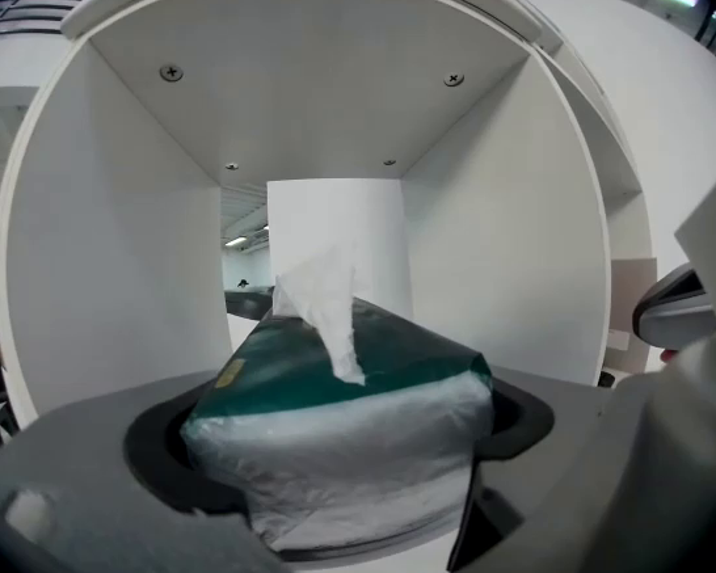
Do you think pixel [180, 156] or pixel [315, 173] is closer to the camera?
That would be pixel [180, 156].

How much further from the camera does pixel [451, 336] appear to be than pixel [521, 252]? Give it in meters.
Roughly 0.090 metres farther from the camera.

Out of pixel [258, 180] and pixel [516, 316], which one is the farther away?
Pixel [258, 180] is more distant.

